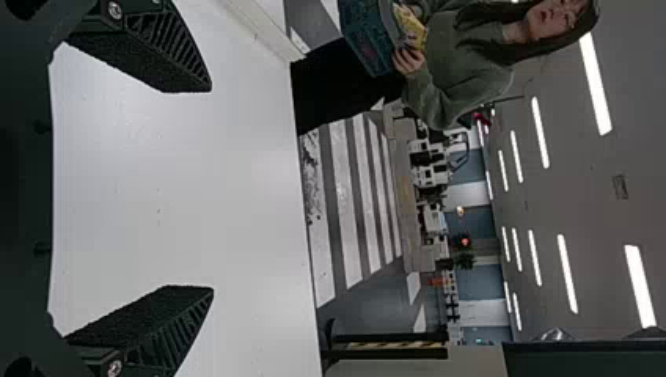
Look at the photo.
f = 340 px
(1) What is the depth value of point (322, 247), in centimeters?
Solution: It's 279 cm away.
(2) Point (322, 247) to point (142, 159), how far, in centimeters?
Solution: It's about 249 cm.
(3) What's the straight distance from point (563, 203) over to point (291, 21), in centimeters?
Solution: Close to 488 cm.
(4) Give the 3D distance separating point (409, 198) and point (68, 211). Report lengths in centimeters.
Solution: About 738 cm apart.
